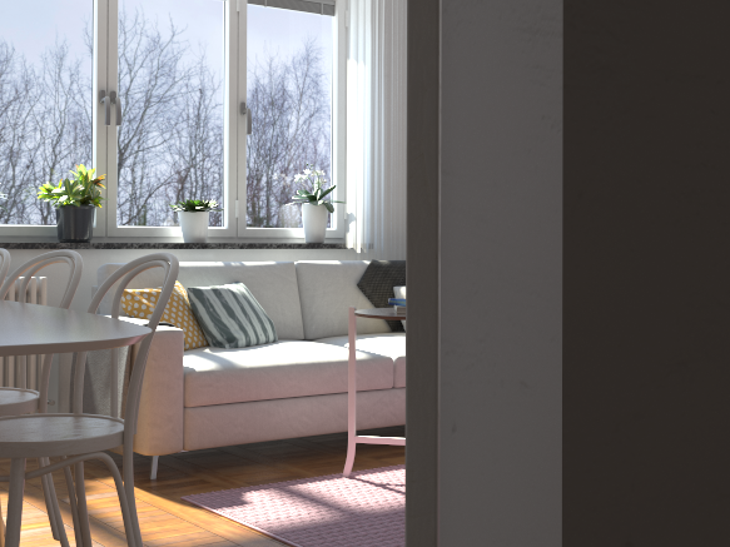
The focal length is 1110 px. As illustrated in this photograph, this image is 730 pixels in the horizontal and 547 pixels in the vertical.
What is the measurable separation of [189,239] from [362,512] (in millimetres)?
2305

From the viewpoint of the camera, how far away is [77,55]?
5567 mm

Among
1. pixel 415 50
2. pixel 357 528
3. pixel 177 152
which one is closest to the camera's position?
pixel 415 50

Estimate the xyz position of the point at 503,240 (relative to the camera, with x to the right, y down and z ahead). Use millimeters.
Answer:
(78, -18, 623)

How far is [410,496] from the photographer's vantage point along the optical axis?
68cm

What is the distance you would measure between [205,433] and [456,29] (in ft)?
13.1

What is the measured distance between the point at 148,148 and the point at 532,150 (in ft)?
17.7

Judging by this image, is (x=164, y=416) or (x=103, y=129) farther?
(x=103, y=129)

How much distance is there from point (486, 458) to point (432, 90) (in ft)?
0.72

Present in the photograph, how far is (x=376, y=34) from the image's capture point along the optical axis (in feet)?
20.5

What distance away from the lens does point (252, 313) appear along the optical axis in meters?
5.16

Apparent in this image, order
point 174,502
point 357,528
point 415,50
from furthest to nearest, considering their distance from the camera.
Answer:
point 174,502
point 357,528
point 415,50

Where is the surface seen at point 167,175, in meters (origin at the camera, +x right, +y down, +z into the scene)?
(-1.05, -0.52, 5.88)

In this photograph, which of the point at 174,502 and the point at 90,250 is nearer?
the point at 174,502

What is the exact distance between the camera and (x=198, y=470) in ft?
15.2

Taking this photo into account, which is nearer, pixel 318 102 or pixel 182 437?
pixel 182 437

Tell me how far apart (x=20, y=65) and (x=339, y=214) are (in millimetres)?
2010

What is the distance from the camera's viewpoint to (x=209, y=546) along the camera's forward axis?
3483mm

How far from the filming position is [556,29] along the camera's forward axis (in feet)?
1.93

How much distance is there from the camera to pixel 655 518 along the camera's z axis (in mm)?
636

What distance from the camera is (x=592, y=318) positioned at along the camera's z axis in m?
0.60

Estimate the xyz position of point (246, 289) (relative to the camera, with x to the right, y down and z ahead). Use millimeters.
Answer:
(-568, 77, 5301)

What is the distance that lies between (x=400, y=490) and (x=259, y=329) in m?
1.23
